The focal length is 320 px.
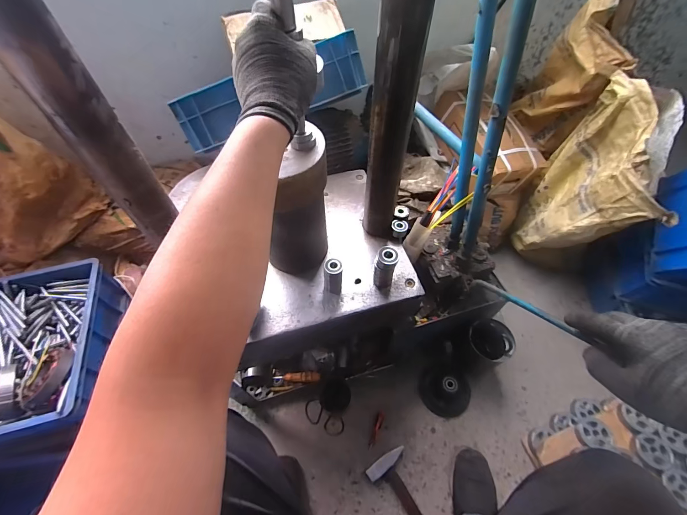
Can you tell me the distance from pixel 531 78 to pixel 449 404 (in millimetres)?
1273

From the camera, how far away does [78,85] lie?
33.3cm

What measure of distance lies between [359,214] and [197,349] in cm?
55.5

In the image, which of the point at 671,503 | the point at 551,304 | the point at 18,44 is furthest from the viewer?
the point at 551,304

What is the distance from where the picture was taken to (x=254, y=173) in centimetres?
28.8

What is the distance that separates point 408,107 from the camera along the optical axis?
46.2 centimetres

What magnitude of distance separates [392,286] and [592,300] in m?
0.875

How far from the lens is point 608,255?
0.980 m

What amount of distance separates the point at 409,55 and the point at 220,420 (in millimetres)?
450

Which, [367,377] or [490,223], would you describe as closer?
[367,377]

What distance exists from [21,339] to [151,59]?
31.87 inches

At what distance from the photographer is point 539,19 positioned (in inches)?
43.15

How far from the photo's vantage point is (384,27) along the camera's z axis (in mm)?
386

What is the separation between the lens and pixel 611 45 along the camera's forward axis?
0.779 meters

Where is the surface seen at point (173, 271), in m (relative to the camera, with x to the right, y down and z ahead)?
(-0.121, 0.010, 0.225)

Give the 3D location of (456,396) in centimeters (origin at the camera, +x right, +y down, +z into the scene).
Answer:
(32.6, 39.9, 90.8)

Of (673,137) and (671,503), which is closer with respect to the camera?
(671,503)

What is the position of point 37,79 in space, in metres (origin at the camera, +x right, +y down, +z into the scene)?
(-0.307, -0.178, 0.316)

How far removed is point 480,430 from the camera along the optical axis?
882 millimetres

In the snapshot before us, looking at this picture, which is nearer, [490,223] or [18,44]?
[18,44]

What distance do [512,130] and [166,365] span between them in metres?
1.139

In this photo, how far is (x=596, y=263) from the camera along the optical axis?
1030 mm

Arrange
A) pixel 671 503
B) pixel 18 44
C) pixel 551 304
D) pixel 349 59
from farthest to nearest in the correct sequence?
pixel 551 304 → pixel 349 59 → pixel 671 503 → pixel 18 44
